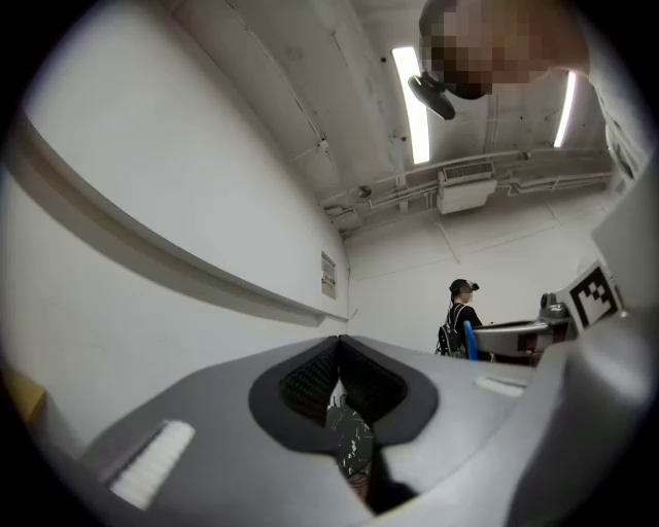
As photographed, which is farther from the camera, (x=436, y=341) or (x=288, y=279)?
(x=436, y=341)

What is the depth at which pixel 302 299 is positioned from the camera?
50.54 inches

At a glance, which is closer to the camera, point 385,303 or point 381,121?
point 381,121

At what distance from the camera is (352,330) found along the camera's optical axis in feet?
7.05

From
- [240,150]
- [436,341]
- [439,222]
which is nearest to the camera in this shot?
[240,150]

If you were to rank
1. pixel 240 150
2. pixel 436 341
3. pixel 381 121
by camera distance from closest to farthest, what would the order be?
pixel 240 150, pixel 381 121, pixel 436 341

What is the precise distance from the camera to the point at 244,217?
89.9cm

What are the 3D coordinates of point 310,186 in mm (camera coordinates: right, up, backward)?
(-290, 1047, -2008)

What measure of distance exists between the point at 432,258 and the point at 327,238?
5.283 feet

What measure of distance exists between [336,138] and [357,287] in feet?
6.92

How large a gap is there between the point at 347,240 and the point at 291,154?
1.72 m

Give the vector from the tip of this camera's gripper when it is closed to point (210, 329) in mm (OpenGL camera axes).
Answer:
(-671, -318, -577)

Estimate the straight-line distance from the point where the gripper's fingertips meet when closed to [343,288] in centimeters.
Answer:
218.7

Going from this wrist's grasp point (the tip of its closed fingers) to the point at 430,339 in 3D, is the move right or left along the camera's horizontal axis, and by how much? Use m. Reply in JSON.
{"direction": "right", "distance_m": 1.284}

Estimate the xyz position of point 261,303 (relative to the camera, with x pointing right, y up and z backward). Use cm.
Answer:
(-52.0, -30.1, -107.1)

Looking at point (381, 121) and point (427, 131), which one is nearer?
point (427, 131)

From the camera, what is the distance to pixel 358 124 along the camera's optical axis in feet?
4.71

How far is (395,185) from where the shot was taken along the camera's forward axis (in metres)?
2.14

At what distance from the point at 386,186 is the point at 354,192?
549 mm

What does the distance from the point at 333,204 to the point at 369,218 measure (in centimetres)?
84.5

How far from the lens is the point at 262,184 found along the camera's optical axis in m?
1.11

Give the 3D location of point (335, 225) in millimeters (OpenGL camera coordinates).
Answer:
(64, 631, -2626)

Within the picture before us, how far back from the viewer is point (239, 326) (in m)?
0.86

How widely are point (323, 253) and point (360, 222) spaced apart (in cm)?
107.4

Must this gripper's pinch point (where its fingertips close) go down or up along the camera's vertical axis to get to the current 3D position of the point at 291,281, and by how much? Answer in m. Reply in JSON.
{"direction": "down", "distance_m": 0.099}

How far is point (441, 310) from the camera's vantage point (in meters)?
1.79

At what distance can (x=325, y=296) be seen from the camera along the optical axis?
1.70m
